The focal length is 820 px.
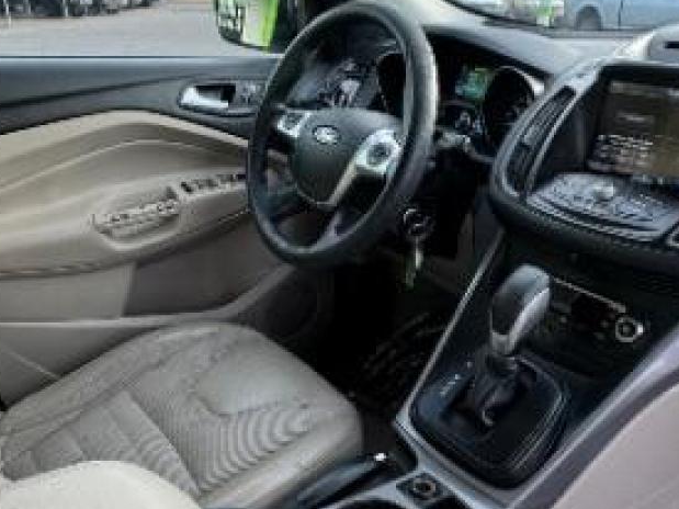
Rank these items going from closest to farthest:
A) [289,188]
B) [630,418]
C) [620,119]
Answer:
[630,418] < [620,119] < [289,188]

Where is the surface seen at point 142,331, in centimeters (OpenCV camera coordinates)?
(-42, 16, 172)

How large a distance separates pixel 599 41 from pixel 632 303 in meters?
0.69

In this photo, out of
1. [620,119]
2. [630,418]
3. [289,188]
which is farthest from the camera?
[289,188]

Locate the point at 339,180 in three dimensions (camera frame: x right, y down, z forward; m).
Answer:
(0.00, -0.12, 1.38)

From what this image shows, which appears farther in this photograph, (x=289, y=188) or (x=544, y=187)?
(x=289, y=188)

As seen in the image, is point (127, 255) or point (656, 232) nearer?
point (656, 232)

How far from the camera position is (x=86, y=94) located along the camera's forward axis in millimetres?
1732

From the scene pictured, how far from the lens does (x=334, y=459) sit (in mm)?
1175

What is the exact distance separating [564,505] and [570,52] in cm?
82

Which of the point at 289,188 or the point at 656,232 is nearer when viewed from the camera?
the point at 656,232

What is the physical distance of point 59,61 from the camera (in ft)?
5.66

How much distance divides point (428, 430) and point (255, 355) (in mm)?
346

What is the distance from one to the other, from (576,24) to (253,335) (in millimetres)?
894

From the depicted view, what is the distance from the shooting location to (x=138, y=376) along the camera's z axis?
1.38 meters

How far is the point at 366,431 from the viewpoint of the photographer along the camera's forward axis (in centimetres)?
161

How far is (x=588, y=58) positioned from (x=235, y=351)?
2.42ft

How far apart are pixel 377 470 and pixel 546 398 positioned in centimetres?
26

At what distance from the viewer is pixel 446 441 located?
1.15 metres

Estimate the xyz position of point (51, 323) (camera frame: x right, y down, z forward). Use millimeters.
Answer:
(-599, 144, 1682)

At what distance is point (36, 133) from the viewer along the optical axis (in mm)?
1686

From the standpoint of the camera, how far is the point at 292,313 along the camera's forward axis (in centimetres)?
191

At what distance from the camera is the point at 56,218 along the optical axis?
66.6 inches
